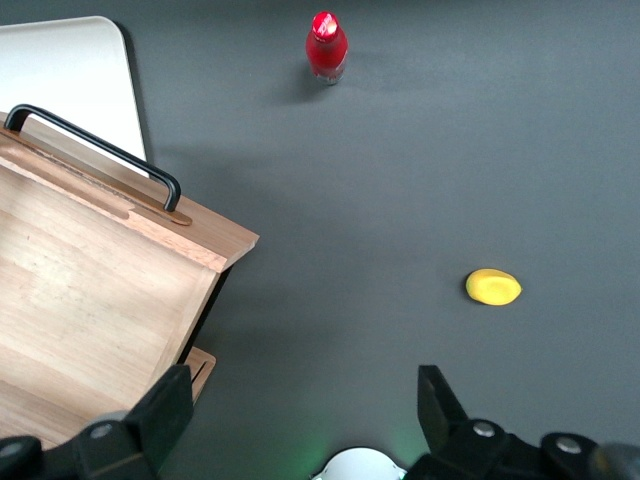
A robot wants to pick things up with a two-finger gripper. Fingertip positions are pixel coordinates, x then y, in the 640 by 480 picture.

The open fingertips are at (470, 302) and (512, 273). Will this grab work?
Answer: Yes

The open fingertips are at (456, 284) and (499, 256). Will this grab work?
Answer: No

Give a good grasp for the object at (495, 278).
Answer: [[487, 305], [492, 264]]

